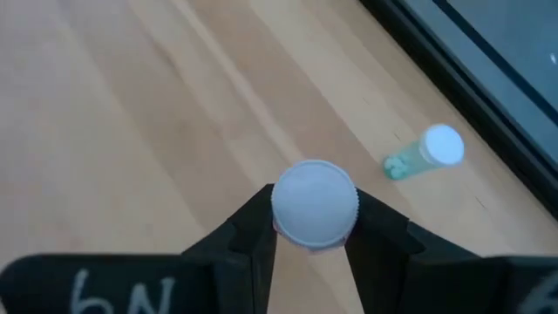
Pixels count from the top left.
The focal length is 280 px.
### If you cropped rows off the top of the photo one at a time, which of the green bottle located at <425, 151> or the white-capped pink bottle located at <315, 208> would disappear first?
the green bottle

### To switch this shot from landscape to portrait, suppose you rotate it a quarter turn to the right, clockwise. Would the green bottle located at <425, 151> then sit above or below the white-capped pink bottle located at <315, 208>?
below

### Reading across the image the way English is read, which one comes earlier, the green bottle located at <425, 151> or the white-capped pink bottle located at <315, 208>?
the white-capped pink bottle

